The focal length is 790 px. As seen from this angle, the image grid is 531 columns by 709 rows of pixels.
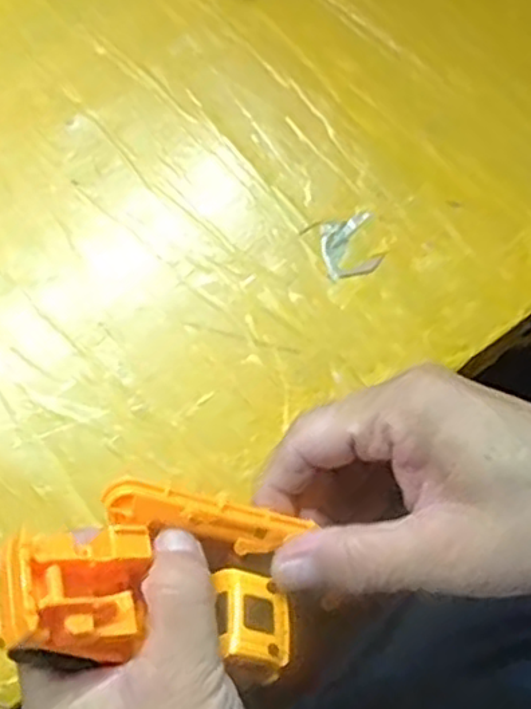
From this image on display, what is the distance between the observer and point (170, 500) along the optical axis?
0.277 meters

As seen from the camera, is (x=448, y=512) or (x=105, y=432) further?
(x=105, y=432)

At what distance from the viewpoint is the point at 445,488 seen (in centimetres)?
27.5

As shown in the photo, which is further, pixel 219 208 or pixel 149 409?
pixel 219 208

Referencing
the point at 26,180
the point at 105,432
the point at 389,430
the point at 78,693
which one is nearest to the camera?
the point at 78,693

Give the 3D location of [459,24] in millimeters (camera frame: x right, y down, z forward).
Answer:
(110, -190, 473)

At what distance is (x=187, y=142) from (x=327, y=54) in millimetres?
99

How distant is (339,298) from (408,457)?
0.485 ft

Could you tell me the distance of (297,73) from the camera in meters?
0.455

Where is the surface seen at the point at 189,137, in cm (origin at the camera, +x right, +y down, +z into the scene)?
(-4.3, -12.1, 43.7)

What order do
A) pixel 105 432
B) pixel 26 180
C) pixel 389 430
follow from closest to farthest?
1. pixel 389 430
2. pixel 105 432
3. pixel 26 180

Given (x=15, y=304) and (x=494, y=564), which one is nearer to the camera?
(x=494, y=564)

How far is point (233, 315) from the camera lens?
405mm

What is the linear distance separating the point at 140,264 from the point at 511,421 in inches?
8.23

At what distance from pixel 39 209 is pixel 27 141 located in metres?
0.046

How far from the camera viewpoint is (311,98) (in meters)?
0.450

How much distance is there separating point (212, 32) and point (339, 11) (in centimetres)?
7.7

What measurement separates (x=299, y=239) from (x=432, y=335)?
84 mm

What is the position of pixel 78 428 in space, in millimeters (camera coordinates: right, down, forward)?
(-92, 36, 379)

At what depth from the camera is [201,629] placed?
253 millimetres

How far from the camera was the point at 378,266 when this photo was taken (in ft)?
1.381

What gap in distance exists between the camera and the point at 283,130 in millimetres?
442

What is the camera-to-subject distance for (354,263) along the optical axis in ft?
1.379
